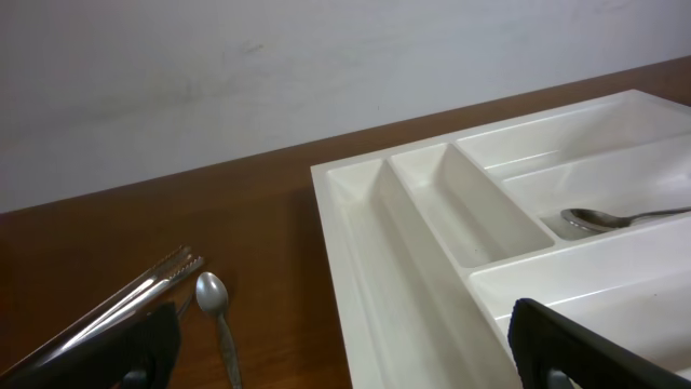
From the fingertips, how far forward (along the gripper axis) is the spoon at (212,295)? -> Still 17.7 centimeters.
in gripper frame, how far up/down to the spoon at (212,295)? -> Move the gripper 15.2 centimeters down.
